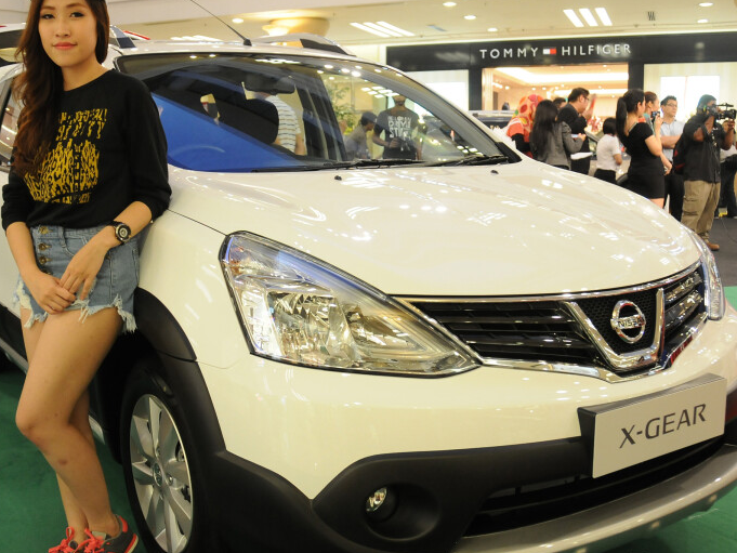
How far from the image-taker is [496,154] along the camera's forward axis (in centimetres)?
260

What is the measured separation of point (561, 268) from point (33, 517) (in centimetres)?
172

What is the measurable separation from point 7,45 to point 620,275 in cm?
232

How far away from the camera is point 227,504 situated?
1.57 meters

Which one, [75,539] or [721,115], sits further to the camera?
[721,115]

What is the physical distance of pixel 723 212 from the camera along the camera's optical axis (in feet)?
42.3

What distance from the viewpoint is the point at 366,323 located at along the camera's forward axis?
1512 mm

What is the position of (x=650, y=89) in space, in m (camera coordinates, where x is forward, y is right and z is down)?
(16.93, 5.81, -3.85)

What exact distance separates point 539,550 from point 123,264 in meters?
1.04

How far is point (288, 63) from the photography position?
2687 millimetres

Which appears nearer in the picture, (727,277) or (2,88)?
(2,88)

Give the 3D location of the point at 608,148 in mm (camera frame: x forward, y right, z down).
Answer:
(7265, 2127, -1130)

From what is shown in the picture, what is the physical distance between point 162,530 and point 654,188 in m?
5.26

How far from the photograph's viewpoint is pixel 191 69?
241 centimetres

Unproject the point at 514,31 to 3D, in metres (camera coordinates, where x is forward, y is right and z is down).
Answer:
(16.59, 2.95, -4.95)

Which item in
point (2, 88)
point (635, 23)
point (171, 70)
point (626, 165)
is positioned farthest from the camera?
point (635, 23)

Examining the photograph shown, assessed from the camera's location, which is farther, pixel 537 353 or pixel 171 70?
pixel 171 70

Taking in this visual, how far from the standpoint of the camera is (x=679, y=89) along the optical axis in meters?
16.8

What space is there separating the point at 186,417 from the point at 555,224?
90cm

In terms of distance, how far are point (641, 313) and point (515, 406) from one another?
1.25 feet

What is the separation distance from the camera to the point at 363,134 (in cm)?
253

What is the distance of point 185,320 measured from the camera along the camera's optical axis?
1663 millimetres

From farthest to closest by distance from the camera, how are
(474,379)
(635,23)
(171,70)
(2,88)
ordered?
(635,23), (2,88), (171,70), (474,379)
